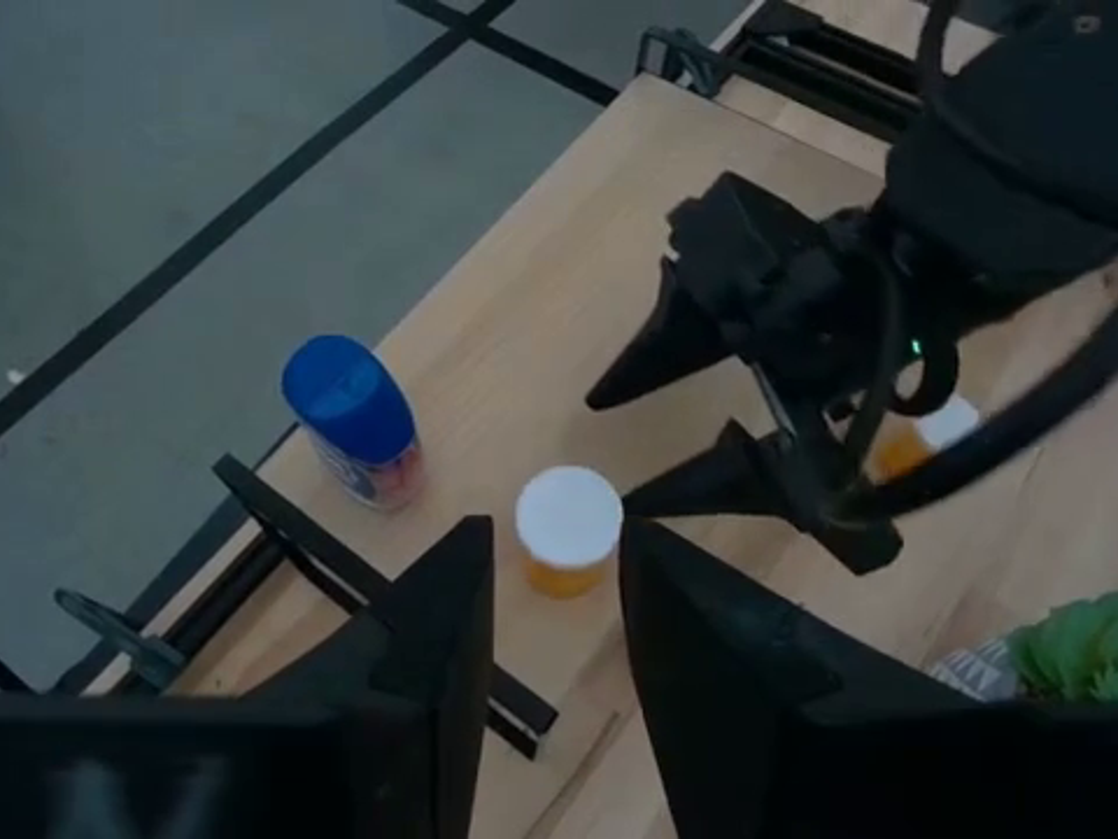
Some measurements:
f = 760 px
What would you say the width of the bottle at pixel (341, 392) is?
Around 4.5 cm
If you stretched a string from the bottle at pixel (341, 392) straight to the white cap at pixel (569, 509), how long would it be?
Around 10.8 cm
